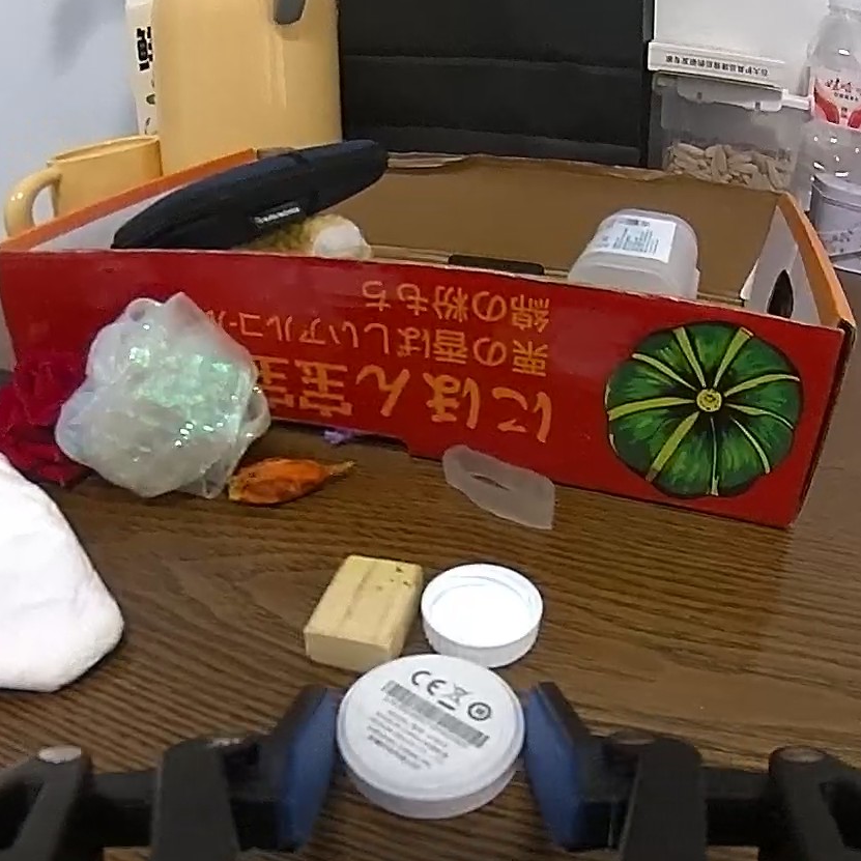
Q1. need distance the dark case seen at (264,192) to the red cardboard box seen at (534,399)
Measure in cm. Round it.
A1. Somewhere around 14cm.

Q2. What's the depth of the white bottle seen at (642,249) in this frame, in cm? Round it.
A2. It's roughly 25cm from the lens.

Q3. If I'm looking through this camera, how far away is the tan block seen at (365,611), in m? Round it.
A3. Close to 0.19m.

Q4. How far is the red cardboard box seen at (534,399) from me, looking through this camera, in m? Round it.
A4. Roughly 0.24m from the viewpoint.

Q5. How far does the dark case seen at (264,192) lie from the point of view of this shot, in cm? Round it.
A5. About 28cm from the camera.

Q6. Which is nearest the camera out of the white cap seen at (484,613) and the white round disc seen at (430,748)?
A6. The white round disc, by the look of it.

